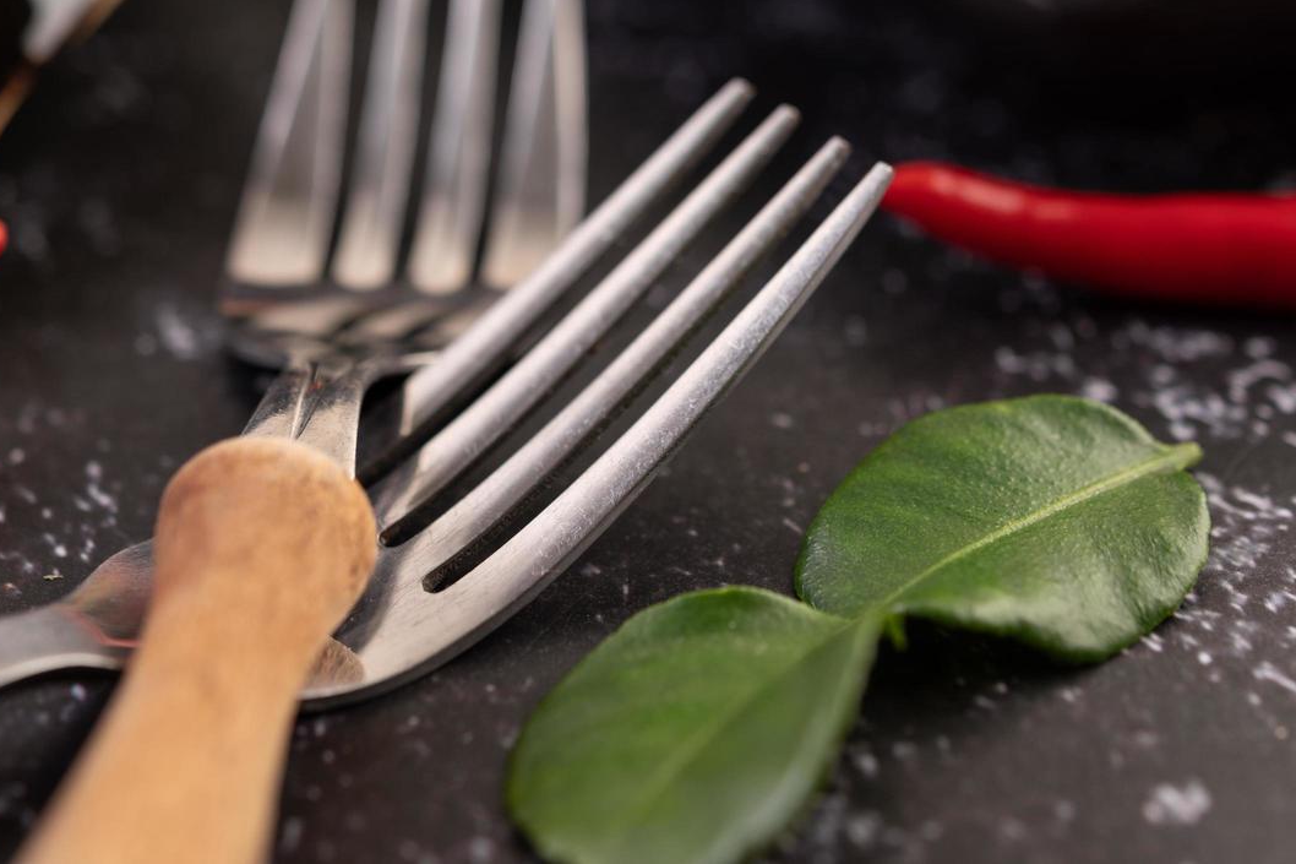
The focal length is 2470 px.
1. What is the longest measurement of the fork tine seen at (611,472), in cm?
5.3
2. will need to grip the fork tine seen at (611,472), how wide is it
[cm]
0.4
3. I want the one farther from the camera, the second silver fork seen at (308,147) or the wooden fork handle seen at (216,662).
second silver fork
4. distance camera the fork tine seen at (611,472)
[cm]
17.2
